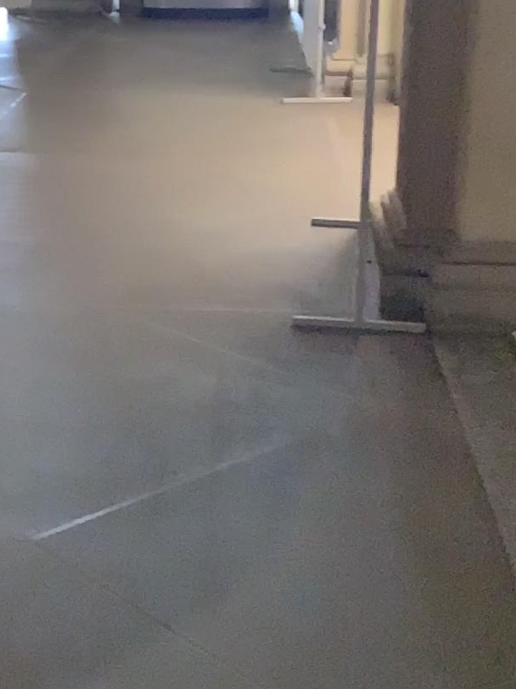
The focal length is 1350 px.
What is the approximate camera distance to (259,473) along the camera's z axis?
3.32m

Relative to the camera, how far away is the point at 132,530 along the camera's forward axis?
9.96 ft

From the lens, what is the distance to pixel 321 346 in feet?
13.5

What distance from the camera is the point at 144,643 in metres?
2.62

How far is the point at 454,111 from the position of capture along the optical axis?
13.9 feet

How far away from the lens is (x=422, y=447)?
11.4 ft

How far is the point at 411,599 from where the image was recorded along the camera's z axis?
9.16ft

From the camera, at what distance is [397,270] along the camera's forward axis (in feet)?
14.4
